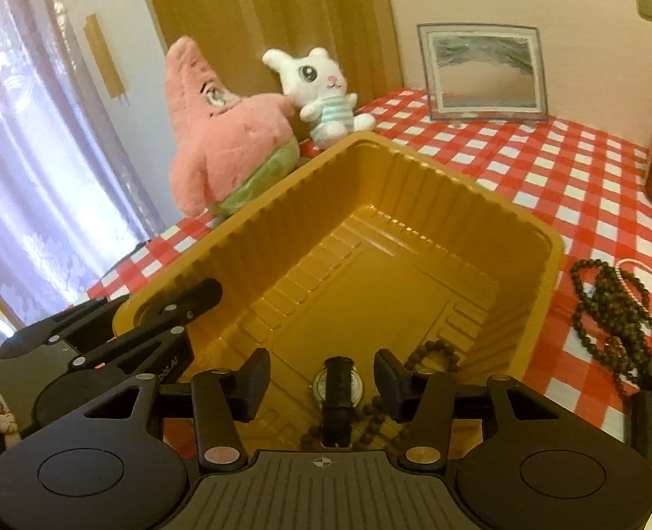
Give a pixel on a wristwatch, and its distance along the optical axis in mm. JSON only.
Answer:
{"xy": [338, 390], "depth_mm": 206}

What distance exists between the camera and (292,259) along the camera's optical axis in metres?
0.285

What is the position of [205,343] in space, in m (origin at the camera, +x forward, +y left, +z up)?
(0.237, 0.089, -0.057)

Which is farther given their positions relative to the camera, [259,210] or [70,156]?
[70,156]

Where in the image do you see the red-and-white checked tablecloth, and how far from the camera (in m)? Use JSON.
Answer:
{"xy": [566, 173], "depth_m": 0.378}

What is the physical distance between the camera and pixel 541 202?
34.6 cm

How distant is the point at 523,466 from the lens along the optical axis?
0.047 meters

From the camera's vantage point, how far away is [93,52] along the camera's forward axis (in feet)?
1.808

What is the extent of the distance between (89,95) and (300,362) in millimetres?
1209

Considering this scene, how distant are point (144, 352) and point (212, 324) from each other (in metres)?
0.096

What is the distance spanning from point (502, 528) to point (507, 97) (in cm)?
62.6

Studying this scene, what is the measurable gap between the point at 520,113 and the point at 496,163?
17.6 centimetres

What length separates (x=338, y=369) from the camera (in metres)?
0.219

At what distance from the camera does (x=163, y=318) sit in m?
0.167

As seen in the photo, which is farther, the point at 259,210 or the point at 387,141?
the point at 387,141

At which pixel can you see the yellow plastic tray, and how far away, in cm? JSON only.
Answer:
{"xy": [547, 251], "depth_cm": 23.6}

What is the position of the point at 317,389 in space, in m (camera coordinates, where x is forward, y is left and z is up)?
(0.219, 0.006, -0.083)

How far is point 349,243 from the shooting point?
309 millimetres

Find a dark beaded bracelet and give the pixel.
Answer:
(433,356)

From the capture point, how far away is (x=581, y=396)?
189 mm

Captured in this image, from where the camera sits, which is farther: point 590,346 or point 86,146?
point 86,146
